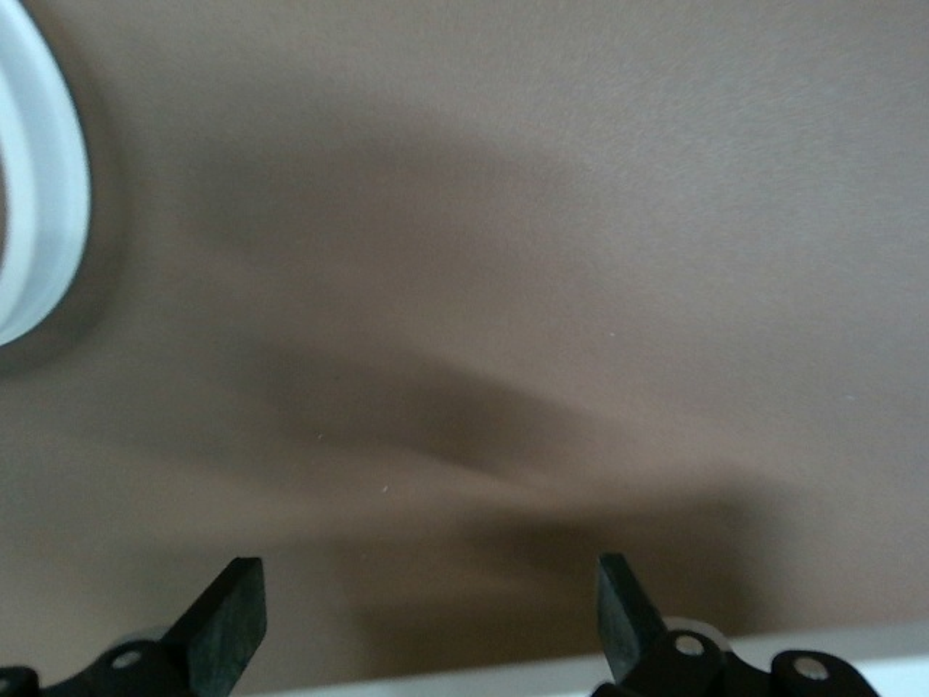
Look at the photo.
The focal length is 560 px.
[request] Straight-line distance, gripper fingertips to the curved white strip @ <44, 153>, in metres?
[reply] 0.17 metres
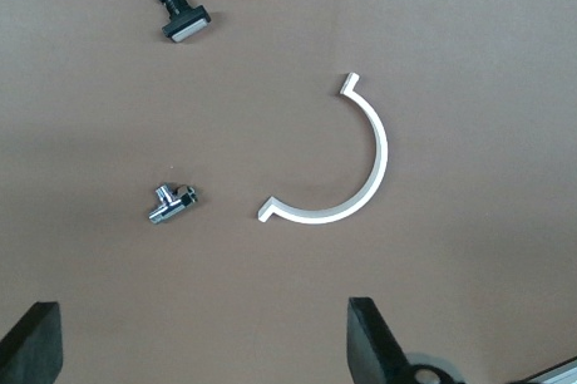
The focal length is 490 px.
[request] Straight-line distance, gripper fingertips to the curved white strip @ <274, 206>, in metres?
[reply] 0.40 metres
